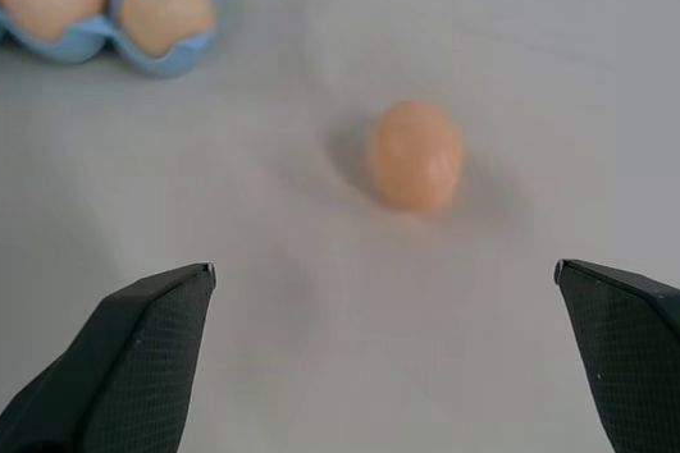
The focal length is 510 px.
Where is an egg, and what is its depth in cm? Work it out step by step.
Position in the image: (414, 149)
Endpoints: (415, 101), (415, 210)
Size in pixels = 210 - 101 = 109 px
Physical size: about 4.6 cm
Depth = focal length * physical size / size in pixels = 510 * 4.6 / 109 = 21.5 cm
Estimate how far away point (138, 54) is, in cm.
23.7
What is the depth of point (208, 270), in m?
0.106
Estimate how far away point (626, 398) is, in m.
0.079
